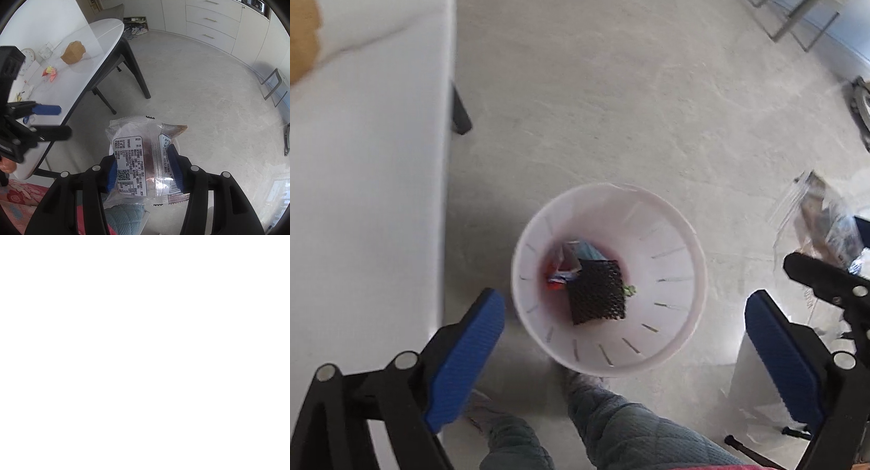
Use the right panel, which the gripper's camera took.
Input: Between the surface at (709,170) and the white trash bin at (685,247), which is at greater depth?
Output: the surface at (709,170)
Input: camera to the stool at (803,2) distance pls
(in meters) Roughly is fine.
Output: 0.98 m
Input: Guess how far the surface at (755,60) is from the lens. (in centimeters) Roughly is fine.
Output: 117 cm
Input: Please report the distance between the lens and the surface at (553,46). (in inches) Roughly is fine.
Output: 40 in
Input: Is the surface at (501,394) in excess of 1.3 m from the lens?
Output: no
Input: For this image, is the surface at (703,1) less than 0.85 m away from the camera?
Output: no
